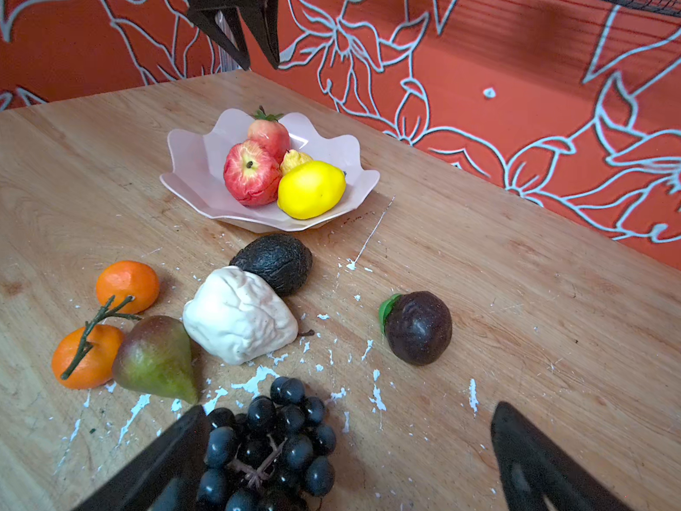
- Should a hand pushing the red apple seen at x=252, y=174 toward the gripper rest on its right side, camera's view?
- No.
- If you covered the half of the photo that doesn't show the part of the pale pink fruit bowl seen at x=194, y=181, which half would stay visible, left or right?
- Left.
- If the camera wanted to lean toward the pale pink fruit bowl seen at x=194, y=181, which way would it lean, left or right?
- Left.
